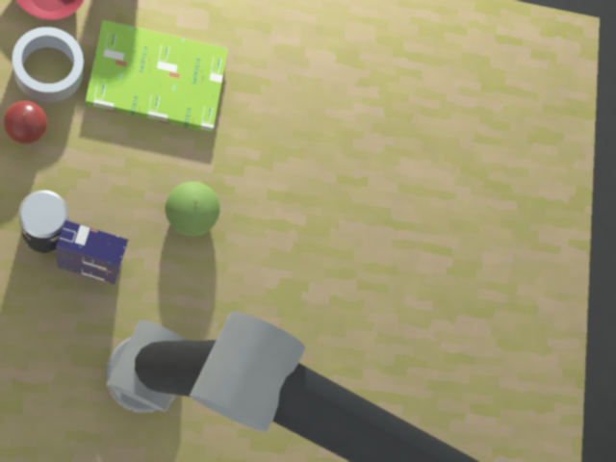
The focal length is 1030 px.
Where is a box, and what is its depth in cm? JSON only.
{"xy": [90, 252], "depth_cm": 136.4}
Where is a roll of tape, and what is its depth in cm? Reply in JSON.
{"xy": [53, 41], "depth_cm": 155.6}
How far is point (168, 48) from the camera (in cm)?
159.6
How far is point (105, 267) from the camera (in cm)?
140.6
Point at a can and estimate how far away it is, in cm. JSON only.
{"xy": [42, 220], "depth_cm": 140.2}
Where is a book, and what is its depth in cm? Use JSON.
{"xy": [156, 76], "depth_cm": 158.2}
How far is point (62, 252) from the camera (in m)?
1.388
